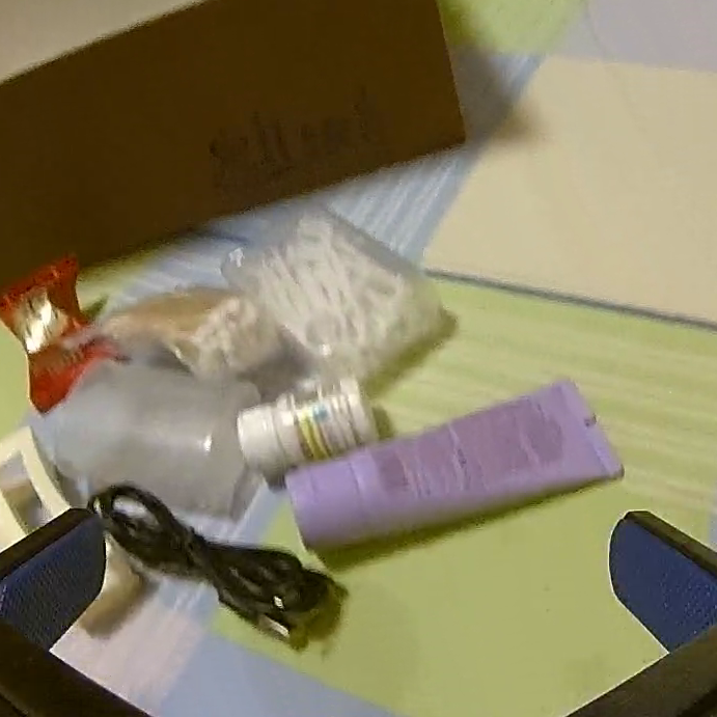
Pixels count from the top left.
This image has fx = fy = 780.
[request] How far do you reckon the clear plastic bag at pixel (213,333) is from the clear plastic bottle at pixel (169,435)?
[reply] 4.2 centimetres.
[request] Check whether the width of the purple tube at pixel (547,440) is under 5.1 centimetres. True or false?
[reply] True.
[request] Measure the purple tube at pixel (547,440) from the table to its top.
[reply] 2.7 centimetres.
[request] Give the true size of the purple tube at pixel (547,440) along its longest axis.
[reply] 11.1 centimetres.
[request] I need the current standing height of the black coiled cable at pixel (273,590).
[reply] 2.0 centimetres.
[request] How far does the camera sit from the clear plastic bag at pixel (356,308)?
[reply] 30.7 centimetres.
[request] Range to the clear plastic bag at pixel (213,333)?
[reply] 29.6 centimetres.
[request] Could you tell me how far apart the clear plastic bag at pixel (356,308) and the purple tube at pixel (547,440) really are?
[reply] 9.2 centimetres.
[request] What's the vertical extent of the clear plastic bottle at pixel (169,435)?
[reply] 3.2 centimetres.
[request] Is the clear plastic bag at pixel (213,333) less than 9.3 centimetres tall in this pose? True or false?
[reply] True.
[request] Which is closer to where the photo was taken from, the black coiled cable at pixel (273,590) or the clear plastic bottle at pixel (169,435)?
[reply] The black coiled cable.
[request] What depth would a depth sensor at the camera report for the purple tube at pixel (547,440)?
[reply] 26.3 centimetres.
